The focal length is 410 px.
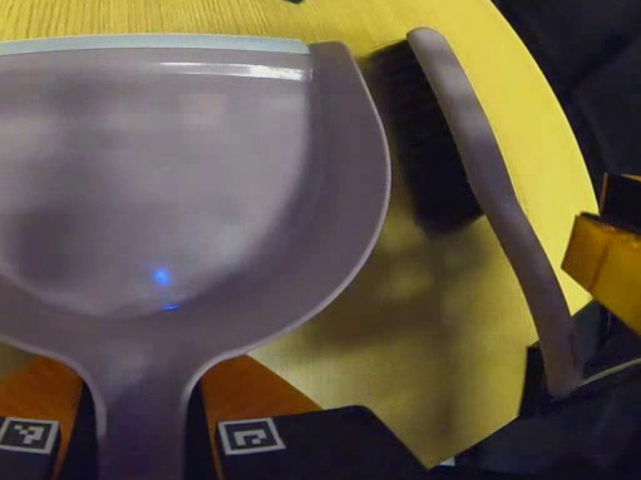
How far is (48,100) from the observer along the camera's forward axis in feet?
0.41

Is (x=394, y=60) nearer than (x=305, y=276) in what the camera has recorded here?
No

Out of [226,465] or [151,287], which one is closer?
[226,465]

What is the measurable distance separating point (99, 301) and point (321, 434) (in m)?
0.10

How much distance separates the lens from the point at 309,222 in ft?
0.54

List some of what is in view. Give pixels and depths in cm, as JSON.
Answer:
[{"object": "lilac dustpan", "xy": [141, 172], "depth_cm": 14.3}, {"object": "broom", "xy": [472, 147], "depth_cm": 19.0}]

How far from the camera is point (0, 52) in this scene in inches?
4.25

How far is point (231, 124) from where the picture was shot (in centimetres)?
16.1

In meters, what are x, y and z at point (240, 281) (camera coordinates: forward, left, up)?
(0.149, 0.030, -0.018)

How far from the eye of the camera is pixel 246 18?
0.20 m

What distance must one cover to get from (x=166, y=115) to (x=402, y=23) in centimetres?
22.4

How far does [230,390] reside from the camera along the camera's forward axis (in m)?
0.10

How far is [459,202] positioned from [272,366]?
147mm

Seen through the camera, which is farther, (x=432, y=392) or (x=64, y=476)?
(x=432, y=392)

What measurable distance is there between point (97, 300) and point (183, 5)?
19.2 cm

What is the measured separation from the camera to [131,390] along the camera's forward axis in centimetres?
9.8

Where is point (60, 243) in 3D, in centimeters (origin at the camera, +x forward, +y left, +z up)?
(12.4, 9.3, -0.3)

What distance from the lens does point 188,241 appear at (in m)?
0.15
